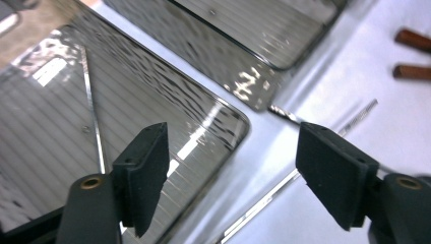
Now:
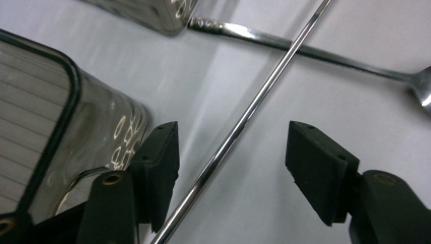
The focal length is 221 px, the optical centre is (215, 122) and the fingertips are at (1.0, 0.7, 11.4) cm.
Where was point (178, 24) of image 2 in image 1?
[263, 106]
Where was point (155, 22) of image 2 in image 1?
[249, 101]
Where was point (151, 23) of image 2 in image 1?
[247, 102]
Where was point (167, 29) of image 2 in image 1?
[256, 107]
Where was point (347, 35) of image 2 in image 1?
[366, 141]
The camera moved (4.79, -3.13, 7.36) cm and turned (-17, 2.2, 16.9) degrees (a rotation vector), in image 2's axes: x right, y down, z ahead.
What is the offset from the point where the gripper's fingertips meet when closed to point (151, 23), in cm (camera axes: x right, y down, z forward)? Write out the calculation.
In image 1: (247, 102)
Lens distortion: small
Without the rotation = (247, 102) rotated by (17, -2.2, -16.9) degrees = (223, 25)
Shift in x = 223 - 151 = 72 px
Pixels from centre = 223 - 215 = 8 px
Depth = (focal length * move right - pixels from centre * move ahead) / shift = (221 * 4.79 - 8 * 7.36) / 72 = (1058.59 - 58.88) / 72 = 999.71 / 72 = 13.9 cm
Right of the camera = (x - centre x) * depth / focal length = (151 - 215) * 13.9 / 221 = -4.0 cm
Down from the camera = (y - centre y) * depth / focal length = (23 - 122) * 13.9 / 221 = -6.2 cm
Offset = (right, down, depth) - fingertips = (-4.0, -6.2, 13.9) - (1.0, 0.7, 11.4) = (-5.0, -6.9, 2.5) cm
If I closed now, would that point be between the fingertips? no
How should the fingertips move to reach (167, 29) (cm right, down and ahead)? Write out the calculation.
In image 1: (256, 107)
Lens distortion: small
Without the rotation = (256, 107) rotated by (17, -2.2, -16.9) degrees = (233, 28)
Shift in x = 233 - 167 = 66 px
Pixels from centre = 233 - 215 = 18 px
Depth = (focal length * move right - pixels from centre * move ahead) / shift = (221 * 4.79 - 18 * 7.36) / 66 = (1058.59 - 132.48) / 66 = 926.11 / 66 = 14.0 cm
Right of the camera = (x - centre x) * depth / focal length = (167 - 215) * 14.0 / 221 = -3.0 cm
Down from the camera = (y - centre y) * depth / focal length = (29 - 122) * 14.0 / 221 = -5.9 cm
Offset = (right, down, depth) - fingertips = (-3.0, -5.9, 14.0) - (1.0, 0.7, 11.4) = (-4.0, -6.6, 2.6) cm
If I closed now, would that point be between the fingertips? no
